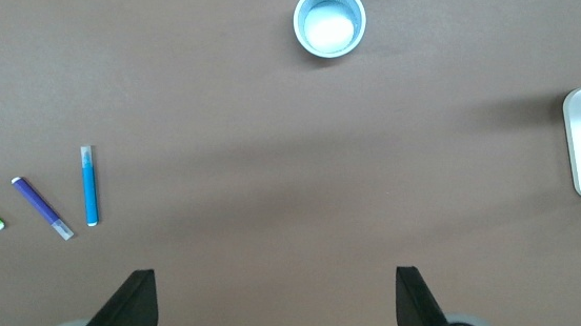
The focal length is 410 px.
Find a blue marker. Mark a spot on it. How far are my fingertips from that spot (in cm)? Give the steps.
Where the fingertips would meet: pixel (276, 275), depth ≈ 16.4 cm
Blue marker: pixel (86, 156), depth ≈ 64.9 cm
Ahead = object depth - fingertip depth = 64.9 - 16.4 = 48.5 cm
Right of the fingertips ≈ -33.7 cm
Down from the fingertips ≈ -1.3 cm
Distance = √(ahead² + right² + down²) = √(48.5² + (-33.7)² + (-1.3)²) = 59.1 cm
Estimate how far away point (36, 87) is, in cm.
64.8
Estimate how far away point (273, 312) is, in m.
0.666
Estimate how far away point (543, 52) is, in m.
0.581
